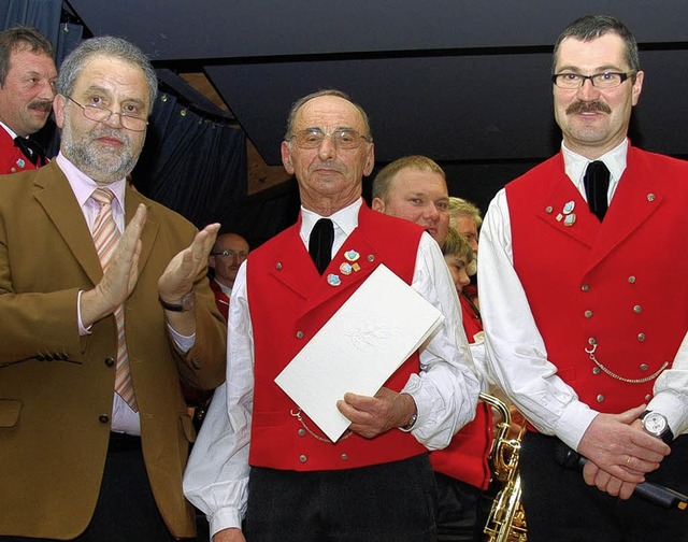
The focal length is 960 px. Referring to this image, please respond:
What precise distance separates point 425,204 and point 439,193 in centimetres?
9

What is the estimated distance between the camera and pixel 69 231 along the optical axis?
2.43 m

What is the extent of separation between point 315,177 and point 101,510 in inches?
40.7

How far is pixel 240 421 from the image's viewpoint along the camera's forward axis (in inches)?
103

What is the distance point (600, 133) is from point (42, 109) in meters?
1.92

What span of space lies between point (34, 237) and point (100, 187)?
0.88 ft

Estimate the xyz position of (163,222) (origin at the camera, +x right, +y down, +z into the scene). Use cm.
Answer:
(-51, -14, 269)

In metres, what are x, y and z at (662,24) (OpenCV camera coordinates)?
(1.76, -1.36, 5.27)

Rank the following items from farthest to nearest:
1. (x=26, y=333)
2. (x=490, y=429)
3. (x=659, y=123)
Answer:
(x=659, y=123)
(x=490, y=429)
(x=26, y=333)

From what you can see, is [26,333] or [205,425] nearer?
[26,333]

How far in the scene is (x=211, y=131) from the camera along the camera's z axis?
672 cm

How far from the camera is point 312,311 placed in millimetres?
2496

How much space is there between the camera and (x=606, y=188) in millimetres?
2424

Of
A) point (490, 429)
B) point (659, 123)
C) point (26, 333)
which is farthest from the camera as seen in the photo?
point (659, 123)

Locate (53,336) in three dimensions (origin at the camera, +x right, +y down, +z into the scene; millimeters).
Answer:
(-680, 152, 2236)

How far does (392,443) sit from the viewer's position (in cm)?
240

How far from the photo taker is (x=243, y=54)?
18.5ft

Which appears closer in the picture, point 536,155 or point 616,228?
point 616,228

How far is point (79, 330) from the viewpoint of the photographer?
2.26 metres

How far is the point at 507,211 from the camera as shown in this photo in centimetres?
247

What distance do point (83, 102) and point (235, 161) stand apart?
463 cm

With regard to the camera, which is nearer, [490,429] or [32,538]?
[32,538]

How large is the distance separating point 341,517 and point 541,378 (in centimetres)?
60
